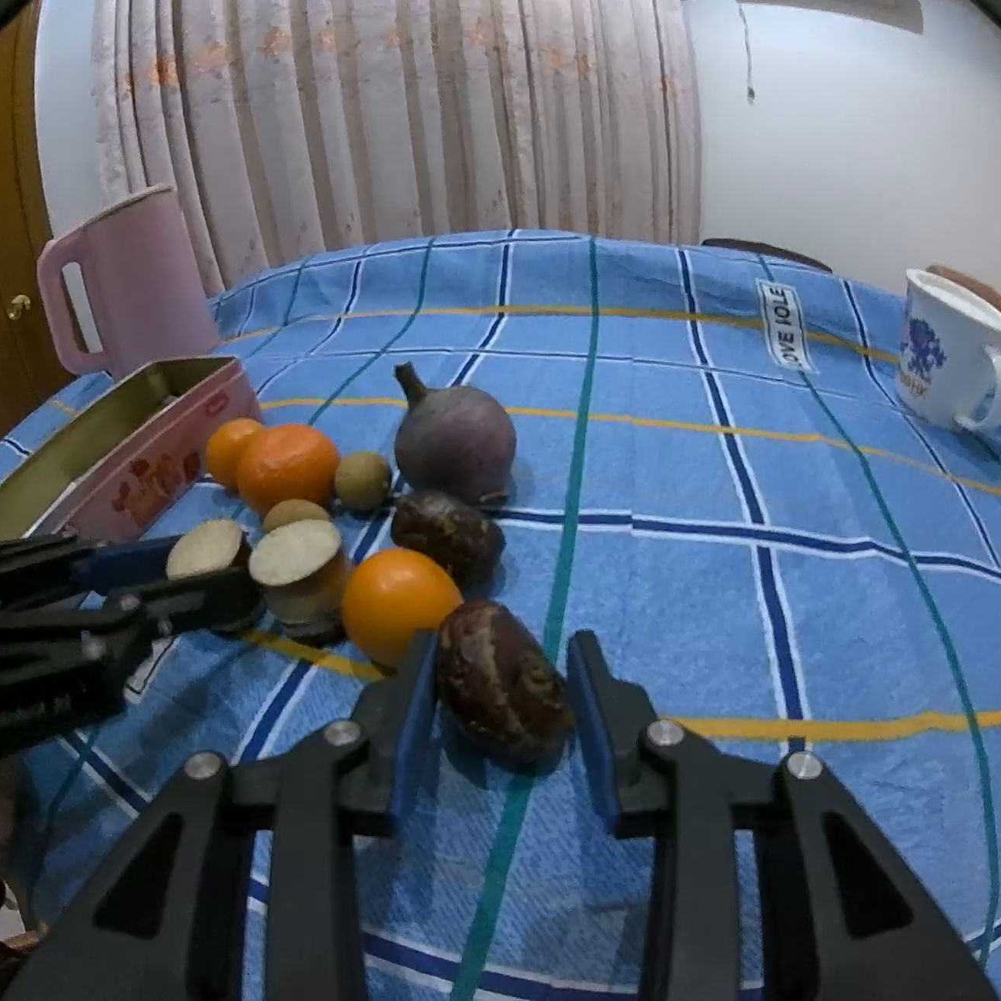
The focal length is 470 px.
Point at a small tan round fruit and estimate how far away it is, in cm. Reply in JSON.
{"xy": [361, 481], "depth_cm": 18.4}
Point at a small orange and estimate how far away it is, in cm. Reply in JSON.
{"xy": [400, 592], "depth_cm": 12.9}
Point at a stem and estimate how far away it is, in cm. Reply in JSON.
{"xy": [404, 373], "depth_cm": 17.1}
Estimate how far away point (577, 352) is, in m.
0.300
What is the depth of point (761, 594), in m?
0.143
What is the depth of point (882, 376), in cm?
26.9
